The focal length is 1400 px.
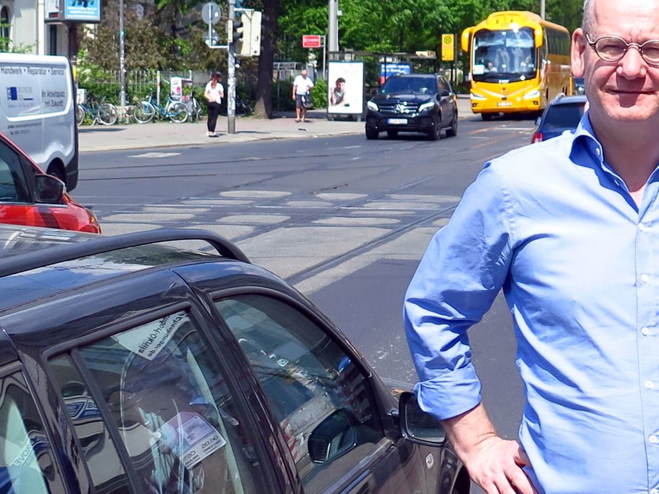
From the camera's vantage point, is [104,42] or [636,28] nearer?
[636,28]

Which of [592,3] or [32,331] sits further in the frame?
[592,3]

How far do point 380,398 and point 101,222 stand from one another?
12489 mm

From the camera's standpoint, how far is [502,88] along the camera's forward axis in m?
51.8

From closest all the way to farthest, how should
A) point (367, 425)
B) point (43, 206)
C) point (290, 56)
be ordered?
point (367, 425) → point (43, 206) → point (290, 56)

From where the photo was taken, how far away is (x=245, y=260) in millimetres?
3396

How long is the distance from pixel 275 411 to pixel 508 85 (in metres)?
49.5

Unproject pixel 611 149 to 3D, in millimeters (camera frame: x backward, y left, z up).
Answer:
(-2540, -506, 175)

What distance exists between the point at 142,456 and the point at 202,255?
30.9 inches

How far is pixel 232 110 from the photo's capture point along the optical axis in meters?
39.4

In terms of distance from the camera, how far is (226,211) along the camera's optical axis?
57.8 feet

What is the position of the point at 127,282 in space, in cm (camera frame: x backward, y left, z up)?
(-261, 38, -7)

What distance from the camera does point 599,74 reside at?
2519 mm

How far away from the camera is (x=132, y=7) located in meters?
56.6

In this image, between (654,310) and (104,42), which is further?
(104,42)

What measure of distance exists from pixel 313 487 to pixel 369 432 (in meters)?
0.51

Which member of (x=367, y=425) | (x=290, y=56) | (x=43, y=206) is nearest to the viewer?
(x=367, y=425)

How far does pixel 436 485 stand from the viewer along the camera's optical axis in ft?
12.7

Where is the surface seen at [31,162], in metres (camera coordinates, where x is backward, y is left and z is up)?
(-8.41, 1.79, 0.51)

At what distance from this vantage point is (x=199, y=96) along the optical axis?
51.0m

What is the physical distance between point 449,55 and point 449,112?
664 inches

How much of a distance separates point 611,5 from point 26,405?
125cm

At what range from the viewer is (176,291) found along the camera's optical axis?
274 cm
